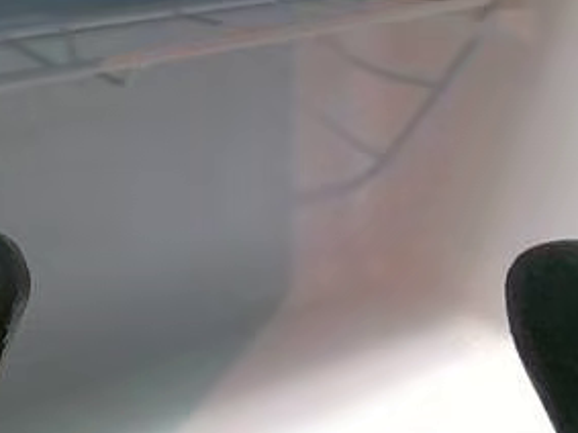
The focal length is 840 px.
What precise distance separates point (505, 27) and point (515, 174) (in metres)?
0.072

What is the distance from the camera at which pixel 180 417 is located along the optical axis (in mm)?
414

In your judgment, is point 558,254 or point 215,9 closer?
point 558,254

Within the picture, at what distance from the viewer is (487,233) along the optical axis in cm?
44.4

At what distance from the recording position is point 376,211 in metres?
0.494

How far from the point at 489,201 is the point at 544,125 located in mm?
57

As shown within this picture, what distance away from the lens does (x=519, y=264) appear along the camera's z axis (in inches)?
4.11

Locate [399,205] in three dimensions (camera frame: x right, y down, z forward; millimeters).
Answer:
(62, -7, 488)

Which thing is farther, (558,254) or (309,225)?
(309,225)

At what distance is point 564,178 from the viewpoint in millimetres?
392

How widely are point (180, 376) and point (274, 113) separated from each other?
0.491 feet

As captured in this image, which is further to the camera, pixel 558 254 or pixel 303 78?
pixel 303 78

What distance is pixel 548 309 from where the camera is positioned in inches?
3.82

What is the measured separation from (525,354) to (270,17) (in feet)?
0.996

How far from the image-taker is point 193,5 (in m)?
0.398

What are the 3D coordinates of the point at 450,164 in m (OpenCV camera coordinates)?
(0.084, -0.028, 0.450)

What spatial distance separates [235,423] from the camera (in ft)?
1.352

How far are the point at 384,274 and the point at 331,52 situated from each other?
0.139 metres

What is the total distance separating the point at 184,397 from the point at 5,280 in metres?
0.351

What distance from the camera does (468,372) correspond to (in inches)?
17.69

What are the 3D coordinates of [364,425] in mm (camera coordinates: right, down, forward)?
(35, 102, 413)
